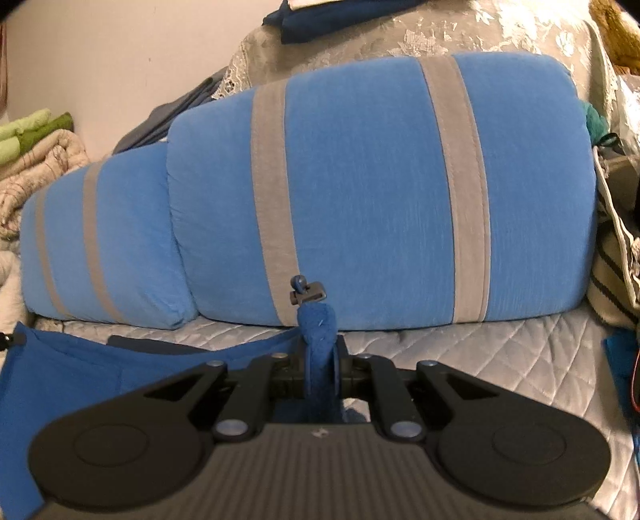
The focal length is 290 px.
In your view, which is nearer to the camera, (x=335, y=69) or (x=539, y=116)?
(x=539, y=116)

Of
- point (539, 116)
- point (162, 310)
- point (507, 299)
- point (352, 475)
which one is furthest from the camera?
point (162, 310)

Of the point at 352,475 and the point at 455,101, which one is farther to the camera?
the point at 455,101

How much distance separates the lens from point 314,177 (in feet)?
1.031

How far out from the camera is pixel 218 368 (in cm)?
8.2

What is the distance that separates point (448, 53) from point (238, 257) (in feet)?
1.380

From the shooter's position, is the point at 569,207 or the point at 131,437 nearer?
the point at 131,437

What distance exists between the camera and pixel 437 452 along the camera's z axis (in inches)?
1.86

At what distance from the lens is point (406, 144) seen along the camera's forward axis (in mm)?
278

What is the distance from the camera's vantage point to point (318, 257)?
0.339 m

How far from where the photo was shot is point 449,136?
262 mm

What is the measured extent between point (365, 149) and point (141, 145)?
1.538 ft

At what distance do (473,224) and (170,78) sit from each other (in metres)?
0.777

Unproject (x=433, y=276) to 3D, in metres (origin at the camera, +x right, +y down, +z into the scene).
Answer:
(0.128, 0.008, 0.311)

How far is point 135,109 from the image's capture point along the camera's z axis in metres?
0.646

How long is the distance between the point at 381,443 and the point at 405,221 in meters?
0.274

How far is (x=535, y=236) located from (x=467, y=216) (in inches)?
3.48

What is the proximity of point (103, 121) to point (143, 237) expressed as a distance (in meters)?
0.654

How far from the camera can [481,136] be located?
0.825ft

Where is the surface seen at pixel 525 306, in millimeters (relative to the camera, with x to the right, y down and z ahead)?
(253, 46, 296)

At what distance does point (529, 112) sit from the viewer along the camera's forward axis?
0.228 m

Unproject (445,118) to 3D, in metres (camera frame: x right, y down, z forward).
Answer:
(0.132, -0.157, 0.260)

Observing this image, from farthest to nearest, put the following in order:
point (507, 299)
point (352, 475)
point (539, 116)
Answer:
point (507, 299) → point (539, 116) → point (352, 475)
